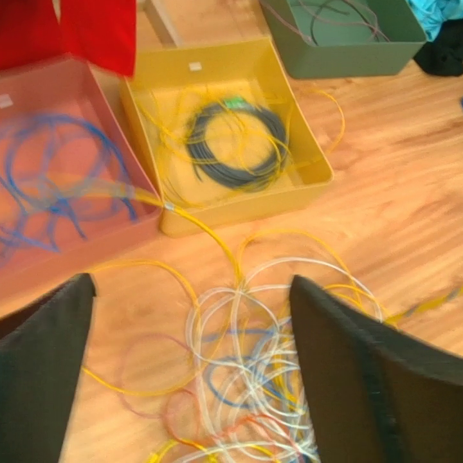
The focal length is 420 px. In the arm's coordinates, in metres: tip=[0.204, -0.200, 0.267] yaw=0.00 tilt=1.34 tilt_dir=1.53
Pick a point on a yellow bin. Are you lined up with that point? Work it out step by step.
Yellow bin: pixel (185, 78)
Where the gripper would land, going straight down: (145, 381)
Gap right in the picture ~ 0.026 m
Gap up in the picture ~ 0.348 m
Picture right, in the arm's axes = (cos(yaw), sin(yaw)) = (cos(0.00), sin(0.00)) = (1.000, 0.000)
Picture up, in the arm's axes = (-sin(yaw), cos(yaw)) = (0.000, 1.000)
Move = gap right * picture right + gap up * picture up = 0.026 * (1.000, 0.000) + 0.348 * (0.000, 1.000) = (0.026, 0.348) m
New position = tip + move = (0.204, -0.200) + (0.026, 0.348) = (0.230, 0.148) m
Distance to move = sqrt(0.026**2 + 0.348**2) = 0.349 m
Lined up (within 0.02 m)? 0.349 >= 0.02, so no
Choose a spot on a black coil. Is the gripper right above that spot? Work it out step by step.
Black coil: pixel (254, 179)
Where the gripper would land, going straight down: (145, 381)
Gap right in the picture ~ 0.107 m
Gap up in the picture ~ 0.217 m
Picture right, in the arm's axes = (cos(yaw), sin(yaw)) = (cos(0.00), sin(0.00)) = (1.000, 0.000)
Picture up, in the arm's axes = (-sin(yaw), cos(yaw)) = (0.000, 1.000)
Move = gap right * picture right + gap up * picture up = 0.107 * (1.000, 0.000) + 0.217 * (0.000, 1.000) = (0.107, 0.217) m
New position = tip + move = (0.204, -0.200) + (0.107, 0.217) = (0.311, 0.017) m
Distance to move = sqrt(0.107**2 + 0.217**2) = 0.242 m
Lined up (within 0.02 m)? 0.242 >= 0.02, so no
